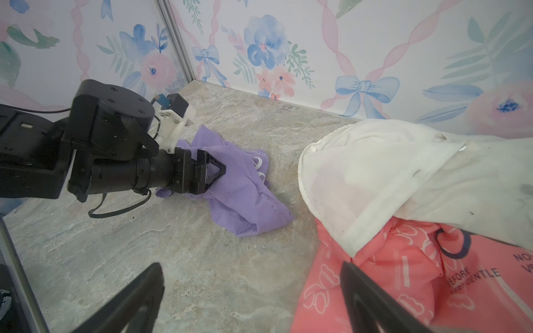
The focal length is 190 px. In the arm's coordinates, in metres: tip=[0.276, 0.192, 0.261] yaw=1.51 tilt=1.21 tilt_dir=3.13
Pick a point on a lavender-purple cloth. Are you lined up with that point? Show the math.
Lavender-purple cloth: at (247, 209)
Going straight down, the gripper lands at: (272, 321)
Error right in the image ≈ -0.033 m
Error up in the image ≈ 0.146 m
Image right, in the arm's axes = (cos(yaw), sin(yaw)) = (cos(1.51), sin(1.51)) = (0.061, 0.998)
Image up, in the arm's axes = (-sin(yaw), cos(yaw)) = (-0.998, 0.061)
Move = error right × image right + error up × image up = -0.033 × (0.061, 0.998) + 0.146 × (-0.998, 0.061) = (-0.148, -0.024) m
Target = tip + move = (0.276, 0.192) + (-0.148, -0.024) = (0.128, 0.168) m
Length of the move = √((-0.148)² + (-0.024)²) = 0.150 m
Lined up (within 0.02 m)? 0.150 ≥ 0.02, so no
